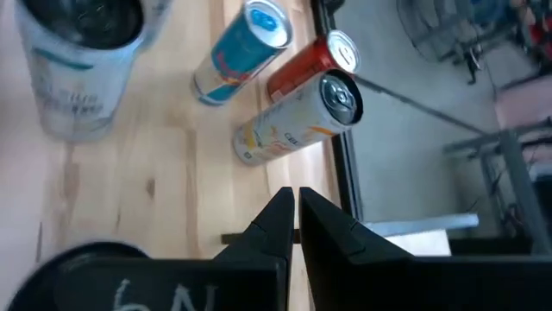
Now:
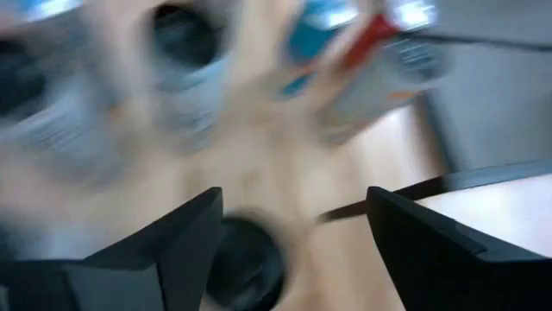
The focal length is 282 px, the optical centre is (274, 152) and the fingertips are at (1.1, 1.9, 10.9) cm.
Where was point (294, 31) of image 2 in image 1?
[226, 39]
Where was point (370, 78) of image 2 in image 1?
[296, 106]
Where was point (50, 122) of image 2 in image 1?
out of view
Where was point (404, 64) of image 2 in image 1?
[328, 101]
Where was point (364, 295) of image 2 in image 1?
out of view
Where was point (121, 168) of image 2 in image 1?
out of view
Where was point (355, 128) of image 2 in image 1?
[272, 152]
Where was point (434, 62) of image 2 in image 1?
[353, 107]
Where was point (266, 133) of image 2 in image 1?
[178, 136]
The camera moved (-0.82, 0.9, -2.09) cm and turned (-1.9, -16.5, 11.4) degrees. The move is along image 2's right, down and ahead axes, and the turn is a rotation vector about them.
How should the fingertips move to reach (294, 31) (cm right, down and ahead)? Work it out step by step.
In image 1: (226, 39)
Lens distortion: small
Corrected for the turn = (226, 39) rotated by (1.9, 16.5, -11.4) degrees = (285, 34)
Disparity in x = 285 - 294 = -9 px, too small to triangulate
Depth by eye: about 29.0 cm
Right of the camera = (x - centre x) * depth / focal length = (294 - 274) * 29.0 / 282 = 2.1 cm
Down from the camera = (y - centre y) * depth / focal length = (31 - 152) * 29.0 / 282 = -12.4 cm
From the fingertips = (right, down, depth) - fingertips = (2.1, -12.4, 29.0) - (1.1, 1.9, 10.9) = (1.0, -14.3, 18.1) cm
If I closed now, would that point be between the fingertips? no
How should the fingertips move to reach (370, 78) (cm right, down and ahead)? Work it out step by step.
In image 1: (296, 106)
Lens distortion: small
Corrected for the turn = (296, 106) rotated by (1.9, 16.5, -11.4) degrees = (370, 81)
Disparity in y = 81 - 78 = 3 px, too small to triangulate
Depth by eye: about 26.5 cm
Right of the camera = (x - centre x) * depth / focal length = (370 - 274) * 26.5 / 282 = 9.0 cm
Down from the camera = (y - centre y) * depth / focal length = (78 - 152) * 26.5 / 282 = -7.0 cm
From the fingertips = (right, down, depth) - fingertips = (9.0, -7.0, 26.5) - (1.1, 1.9, 10.9) = (7.9, -8.9, 15.6) cm
If I closed now, would that point be between the fingertips? no
